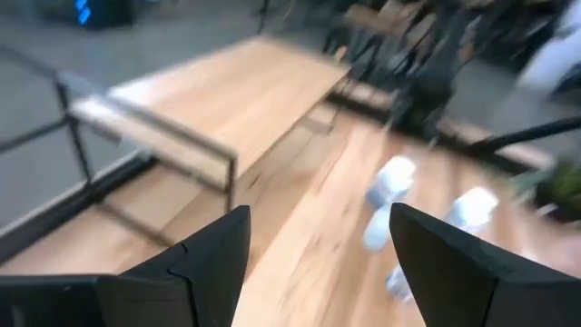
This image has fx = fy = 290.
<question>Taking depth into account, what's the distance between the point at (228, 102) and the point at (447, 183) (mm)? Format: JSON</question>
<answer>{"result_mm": 464}</answer>
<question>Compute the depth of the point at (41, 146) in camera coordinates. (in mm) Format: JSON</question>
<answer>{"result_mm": 1607}</answer>
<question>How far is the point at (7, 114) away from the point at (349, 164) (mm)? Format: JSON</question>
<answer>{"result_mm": 2208}</answer>
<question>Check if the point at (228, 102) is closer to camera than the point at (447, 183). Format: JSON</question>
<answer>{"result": true}</answer>
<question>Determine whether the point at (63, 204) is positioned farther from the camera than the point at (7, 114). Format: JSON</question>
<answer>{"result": false}</answer>
